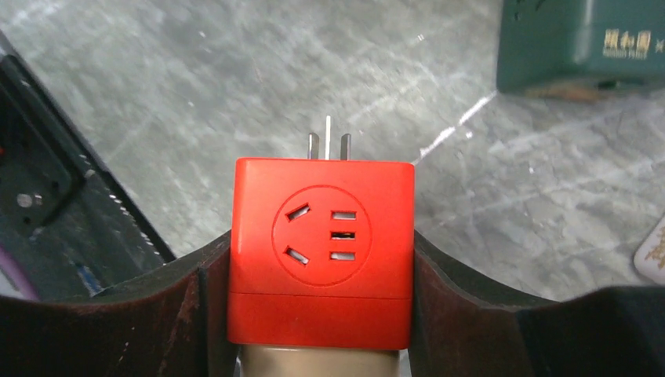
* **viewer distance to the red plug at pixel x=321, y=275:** 10.8 cm
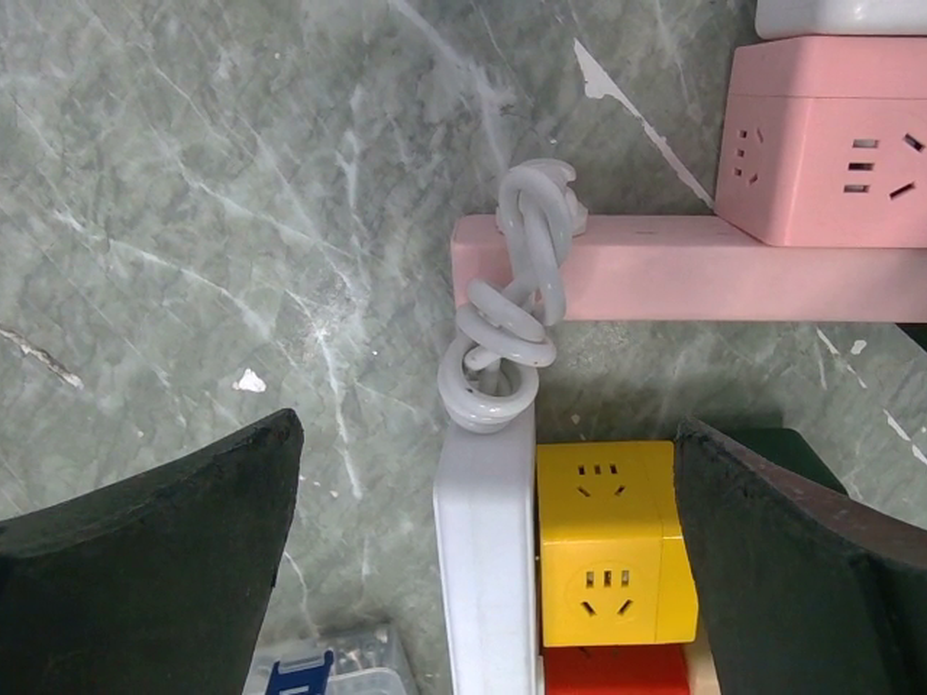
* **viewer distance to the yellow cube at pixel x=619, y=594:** 22.9 cm
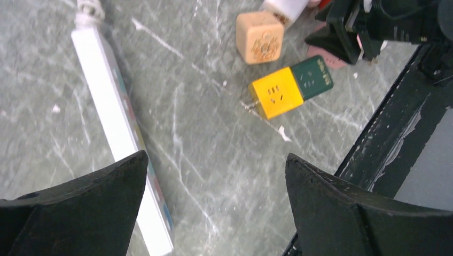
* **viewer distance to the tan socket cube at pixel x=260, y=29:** 31.3 cm
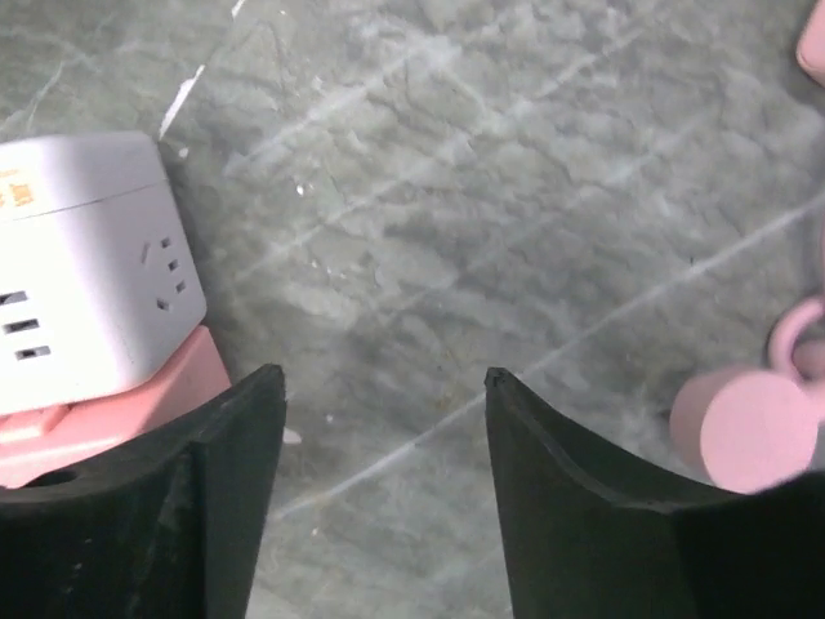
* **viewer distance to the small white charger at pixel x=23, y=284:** 11.6 cm
